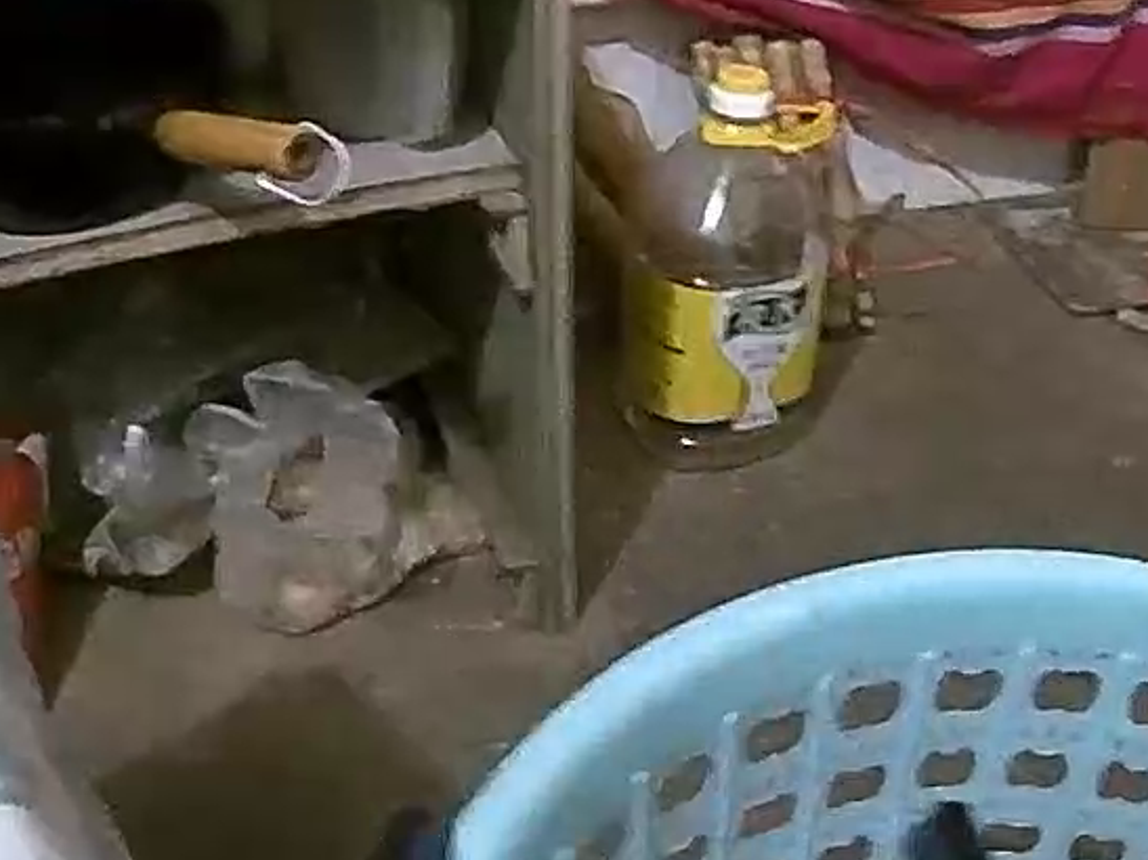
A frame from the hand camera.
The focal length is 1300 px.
Q1. From this photo, how wide is the oil bottle?
A1. I'd say 16.4 cm.

Q2. From the image, estimate how long the oil bottle really is.
A2. It measures roughly 33.9 cm.

Q3. The oil bottle is how far from the camera?
A3. It's 100.8 cm away.

